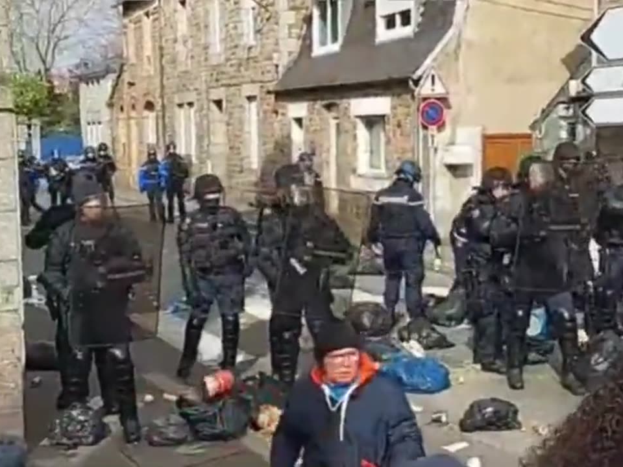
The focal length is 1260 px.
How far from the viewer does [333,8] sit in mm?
24474

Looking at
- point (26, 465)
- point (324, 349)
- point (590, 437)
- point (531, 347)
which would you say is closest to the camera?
point (590, 437)

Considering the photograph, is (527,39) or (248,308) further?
(527,39)

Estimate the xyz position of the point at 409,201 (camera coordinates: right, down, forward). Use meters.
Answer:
(0.88, -0.29, 11.24)

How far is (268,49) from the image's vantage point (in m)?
27.2

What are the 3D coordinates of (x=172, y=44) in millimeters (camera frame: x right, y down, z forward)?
(-3850, -5258, 34814)

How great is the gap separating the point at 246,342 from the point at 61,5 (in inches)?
1940

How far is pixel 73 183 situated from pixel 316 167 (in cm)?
1373

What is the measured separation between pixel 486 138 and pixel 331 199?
2574 mm

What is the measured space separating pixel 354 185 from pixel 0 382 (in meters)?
15.4

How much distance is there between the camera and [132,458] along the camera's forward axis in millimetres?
7761

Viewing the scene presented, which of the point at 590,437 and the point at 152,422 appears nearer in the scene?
the point at 590,437

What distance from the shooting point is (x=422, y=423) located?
8.59 metres

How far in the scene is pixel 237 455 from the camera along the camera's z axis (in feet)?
25.5

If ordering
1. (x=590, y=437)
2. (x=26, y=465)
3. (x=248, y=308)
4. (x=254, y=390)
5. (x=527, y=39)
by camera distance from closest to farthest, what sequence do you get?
1. (x=590, y=437)
2. (x=26, y=465)
3. (x=254, y=390)
4. (x=248, y=308)
5. (x=527, y=39)

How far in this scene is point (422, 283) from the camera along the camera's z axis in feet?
42.4

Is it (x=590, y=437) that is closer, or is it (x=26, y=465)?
(x=590, y=437)

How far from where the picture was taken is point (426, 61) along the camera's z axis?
19165 mm

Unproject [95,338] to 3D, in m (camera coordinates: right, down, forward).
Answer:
(-1.40, 0.68, 8.11)

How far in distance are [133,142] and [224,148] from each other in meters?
9.34

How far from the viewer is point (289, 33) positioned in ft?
86.0

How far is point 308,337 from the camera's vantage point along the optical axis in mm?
11246

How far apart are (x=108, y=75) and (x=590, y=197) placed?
124 feet
